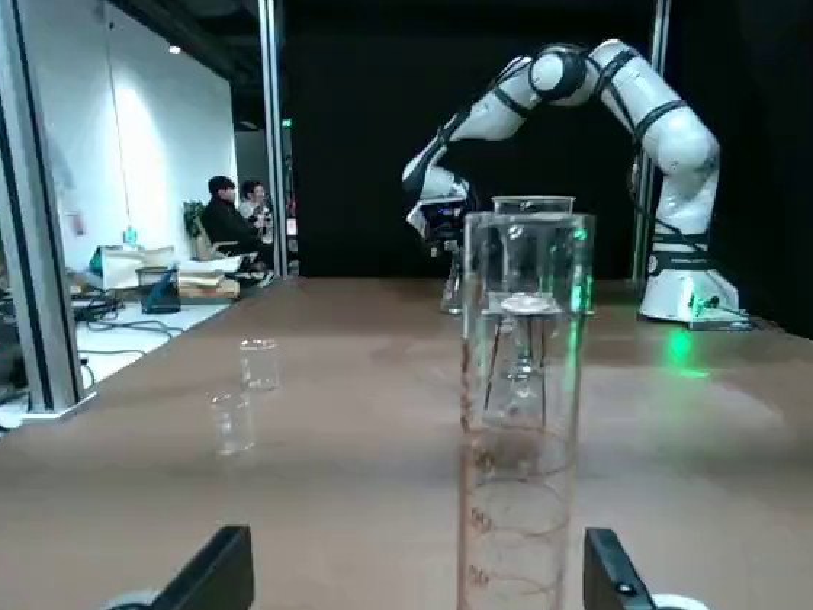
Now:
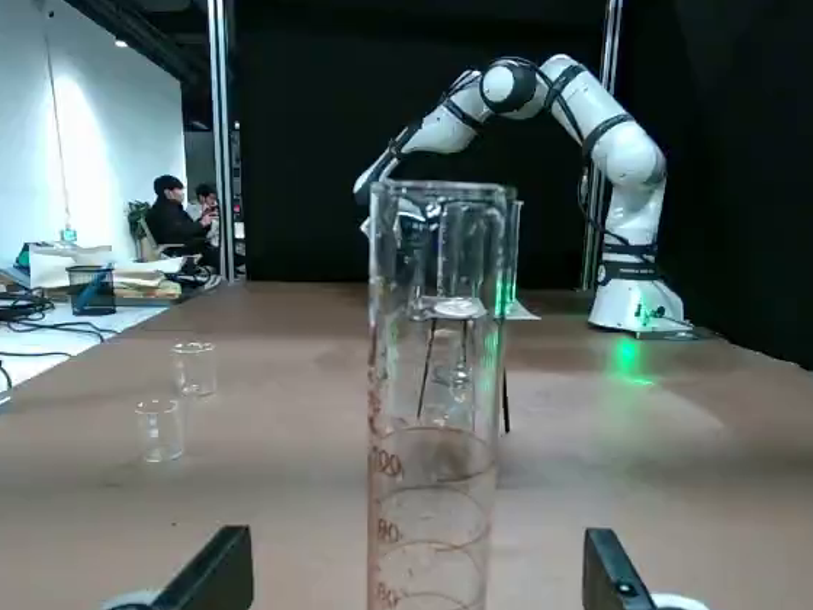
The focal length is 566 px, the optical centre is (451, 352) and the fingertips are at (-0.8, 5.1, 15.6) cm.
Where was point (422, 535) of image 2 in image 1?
[508, 523]
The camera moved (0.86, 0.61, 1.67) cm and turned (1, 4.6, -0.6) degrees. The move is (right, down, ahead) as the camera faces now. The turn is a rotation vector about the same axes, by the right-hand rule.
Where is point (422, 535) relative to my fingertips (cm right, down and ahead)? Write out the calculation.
Same point in image 1: (508, 523)
Lens distortion: small
Corrected for the turn = (508, 523) rotated by (-1, -4.6, 0.6) degrees = (461, 533)
Parallax in x = 461 − 422 = 39 px
Pixels from centre = 461 − 451 = 10 px
Depth = (focal length × move right − pixels from centre × move ahead) / parallax = (566 × 0.86 − 10 × 1.67) / 39 = (486.76 − 16.7) / 39 = 470.06 / 39 = 12.1 cm
Right of the camera = (x − centre x) × depth / focal length = (422 − 451) × 12.1 / 566 = -0.6 cm
Down from the camera = (y − centre y) × depth / focal length = (535 − 352) × 12.1 / 566 = 3.9 cm
Offset = (right, down, depth) − fingertips = (-0.6, 3.9, 12.1) − (-0.8, 5.1, 15.6) = (0.2, -1.2, -3.5) cm
Between the fingers? maybe
